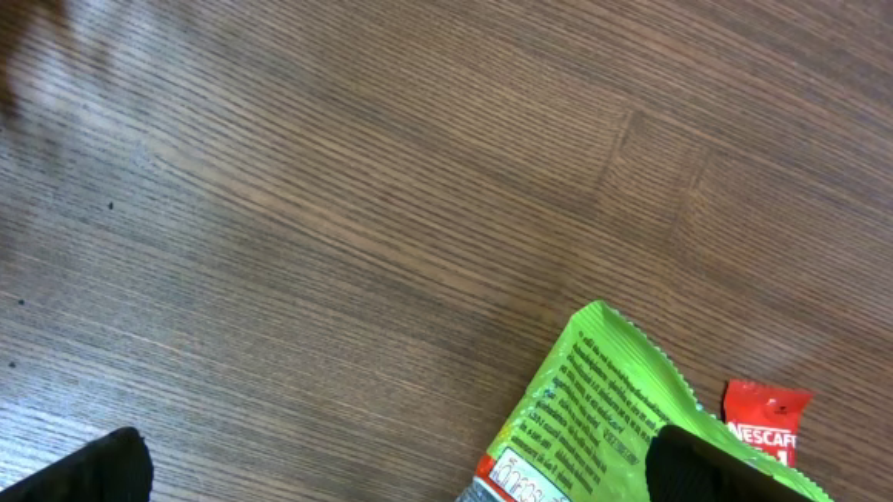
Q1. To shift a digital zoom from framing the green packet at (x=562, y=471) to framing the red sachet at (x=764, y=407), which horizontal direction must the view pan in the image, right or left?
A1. Right.

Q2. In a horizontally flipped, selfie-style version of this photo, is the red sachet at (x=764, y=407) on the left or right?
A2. Left.

